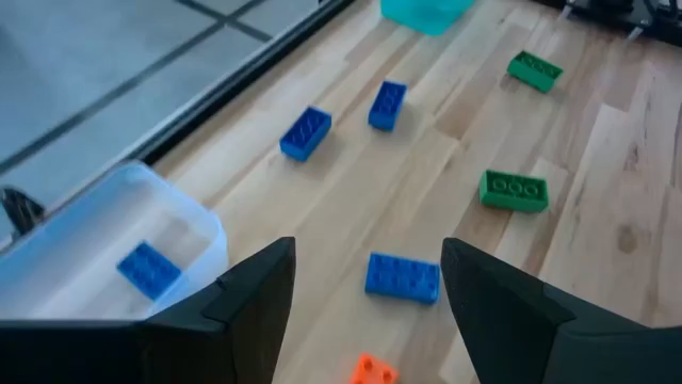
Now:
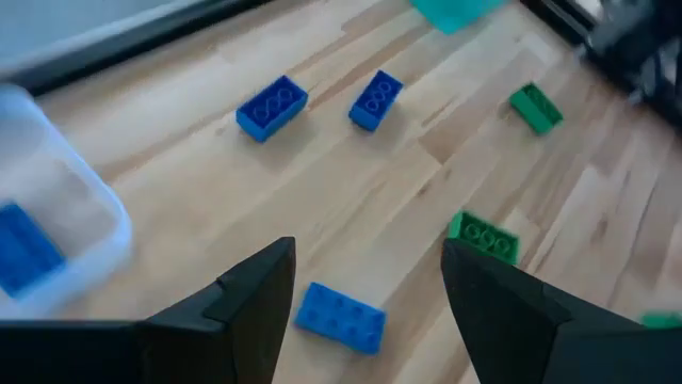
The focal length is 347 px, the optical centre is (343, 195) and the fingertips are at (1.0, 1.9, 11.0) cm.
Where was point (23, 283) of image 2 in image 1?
[160, 290]
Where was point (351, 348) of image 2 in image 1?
[415, 299]
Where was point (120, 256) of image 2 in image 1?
[221, 261]
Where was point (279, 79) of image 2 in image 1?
[306, 110]
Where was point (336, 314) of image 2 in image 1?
[396, 274]
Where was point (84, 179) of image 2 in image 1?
[185, 217]
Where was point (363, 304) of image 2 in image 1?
[417, 262]
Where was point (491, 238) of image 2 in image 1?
[519, 187]
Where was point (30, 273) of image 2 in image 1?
[162, 283]
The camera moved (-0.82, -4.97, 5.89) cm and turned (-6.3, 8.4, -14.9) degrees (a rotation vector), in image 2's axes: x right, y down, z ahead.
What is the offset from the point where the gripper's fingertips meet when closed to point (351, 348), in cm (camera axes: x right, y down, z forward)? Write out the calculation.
In image 1: (415, 299)
Lens distortion: small
Corrected for the turn = (415, 299) rotated by (6.3, -8.4, 14.9) degrees = (339, 266)
Parallax in y = 266 - 348 = -82 px
Pixels from centre = 266 - 195 = 71 px
Depth = (focal length · move down - pixels from centre · move ahead) / parallax = (347 · (-4.97) - 71 · 5.89) / (-82) = (-1724.59 - 418.19) / (-82) = -2142.78 / (-82) = 26.1 cm
Right of the camera = (x - centre x) · depth / focal length = (351 - 343) · 26.1 / 347 = 0.6 cm
Down from the camera = (y - centre y) · depth / focal length = (348 - 195) · 26.1 / 347 = 11.5 cm
From the fingertips = (right, down, depth) - fingertips = (0.6, 11.5, 26.1) - (1.0, 1.9, 11.0) = (-0.4, 9.6, 15.1) cm
Between the fingers? no
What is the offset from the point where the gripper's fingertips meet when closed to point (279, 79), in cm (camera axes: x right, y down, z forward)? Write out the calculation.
In image 1: (306, 110)
Lens distortion: small
Corrected for the turn = (306, 110) rotated by (6.3, -8.4, 14.9) degrees = (282, 52)
Parallax in y = 52 - 79 = -27 px
Pixels from centre = 52 - 195 = -143 px
Depth = (focal length · move down - pixels from centre · move ahead) / parallax = (347 · (-4.97) - (-143) · 5.89) / (-27) = (-1724.59 - (-842.27)) / (-27) = -882.32 / (-27) = 32.7 cm
Right of the camera = (x - centre x) · depth / focal length = (279 - 343) · 32.7 / 347 = -6.0 cm
Down from the camera = (y - centre y) · depth / focal length = (79 - 195) · 32.7 / 347 = -10.9 cm
From the fingertips = (right, down, depth) - fingertips = (-6.0, -10.9, 32.7) - (1.0, 1.9, 11.0) = (-7.0, -12.8, 21.7) cm
Between the fingers? no
